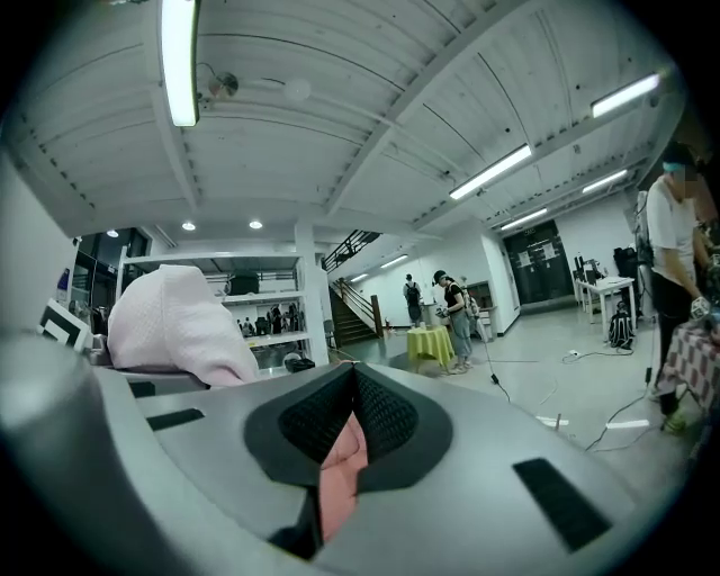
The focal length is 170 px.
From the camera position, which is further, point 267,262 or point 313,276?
point 313,276

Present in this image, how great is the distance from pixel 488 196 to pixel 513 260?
3304 millimetres

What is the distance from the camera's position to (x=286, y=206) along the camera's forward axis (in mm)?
2234

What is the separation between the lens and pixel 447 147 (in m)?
1.597

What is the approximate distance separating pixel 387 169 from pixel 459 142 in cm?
96.3

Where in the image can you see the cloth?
(173, 320)

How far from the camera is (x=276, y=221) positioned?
2277mm

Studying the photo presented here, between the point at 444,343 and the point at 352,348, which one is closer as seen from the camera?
the point at 444,343

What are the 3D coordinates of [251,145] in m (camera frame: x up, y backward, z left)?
(1.374, -1.260, 1.062)

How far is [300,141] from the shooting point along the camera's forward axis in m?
1.377

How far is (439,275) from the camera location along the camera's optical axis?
2665mm

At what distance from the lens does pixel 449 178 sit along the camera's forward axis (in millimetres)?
2136

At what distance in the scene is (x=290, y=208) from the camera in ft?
7.429

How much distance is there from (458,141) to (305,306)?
8.932ft

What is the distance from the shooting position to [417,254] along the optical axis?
15.734 ft

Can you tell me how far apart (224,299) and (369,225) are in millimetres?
2501

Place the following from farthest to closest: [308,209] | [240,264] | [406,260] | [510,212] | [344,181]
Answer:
[406,260] > [510,212] > [308,209] > [344,181] > [240,264]

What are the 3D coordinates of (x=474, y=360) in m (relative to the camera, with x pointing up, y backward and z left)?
(-1.312, -2.377, -1.960)
